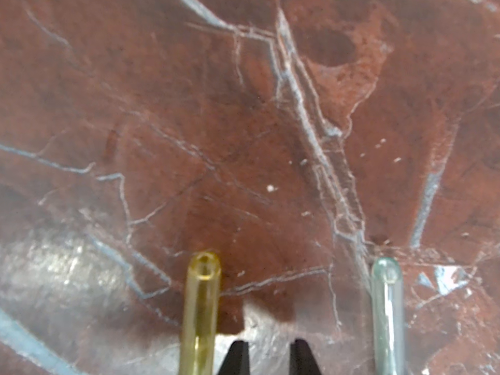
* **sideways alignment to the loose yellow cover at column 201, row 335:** Left by 0.7 inches.
